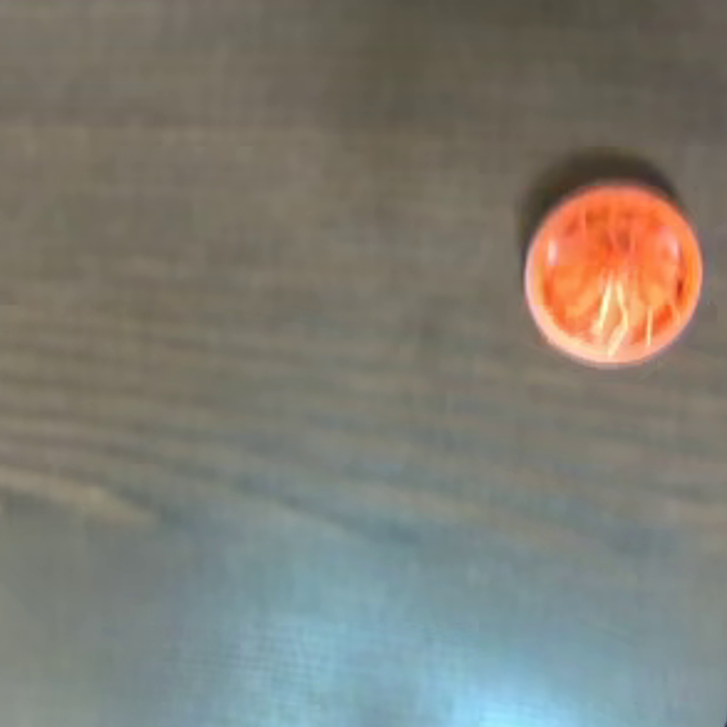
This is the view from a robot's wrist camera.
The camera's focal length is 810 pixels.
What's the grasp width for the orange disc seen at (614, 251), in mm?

51 mm.

